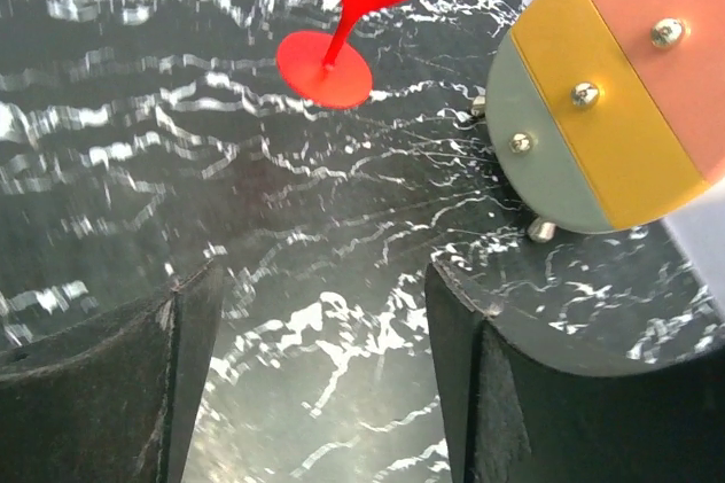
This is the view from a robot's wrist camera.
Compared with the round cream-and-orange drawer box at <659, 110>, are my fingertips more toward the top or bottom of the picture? The fingertips are closer to the bottom edge than the round cream-and-orange drawer box at <659, 110>.
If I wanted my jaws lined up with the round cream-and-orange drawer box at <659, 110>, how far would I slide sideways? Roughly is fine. Looks like 25 centimeters to the right.
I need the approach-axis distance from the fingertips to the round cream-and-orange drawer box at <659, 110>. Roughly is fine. 22 centimeters from the fingertips.
